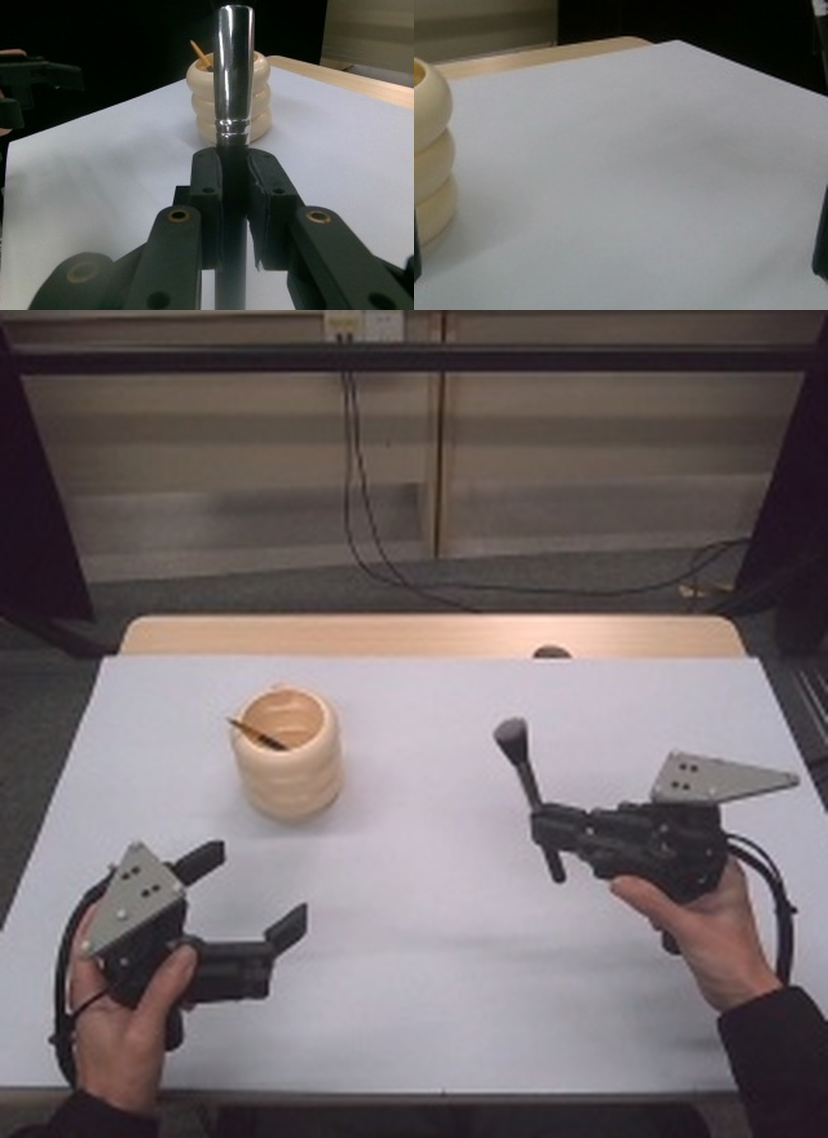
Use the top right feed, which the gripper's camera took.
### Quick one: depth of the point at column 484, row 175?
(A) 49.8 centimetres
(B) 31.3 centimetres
B

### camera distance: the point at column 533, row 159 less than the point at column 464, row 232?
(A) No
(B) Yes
A

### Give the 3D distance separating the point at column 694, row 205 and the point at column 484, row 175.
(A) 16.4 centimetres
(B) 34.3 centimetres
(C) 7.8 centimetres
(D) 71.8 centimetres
A

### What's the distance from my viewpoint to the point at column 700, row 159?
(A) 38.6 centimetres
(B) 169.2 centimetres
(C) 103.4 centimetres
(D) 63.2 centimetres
A

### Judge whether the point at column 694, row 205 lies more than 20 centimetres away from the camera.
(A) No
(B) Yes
B

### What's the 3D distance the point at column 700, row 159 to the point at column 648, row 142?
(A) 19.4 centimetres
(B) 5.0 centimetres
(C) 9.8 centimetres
B

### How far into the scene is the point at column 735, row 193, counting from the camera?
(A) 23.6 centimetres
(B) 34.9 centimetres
B

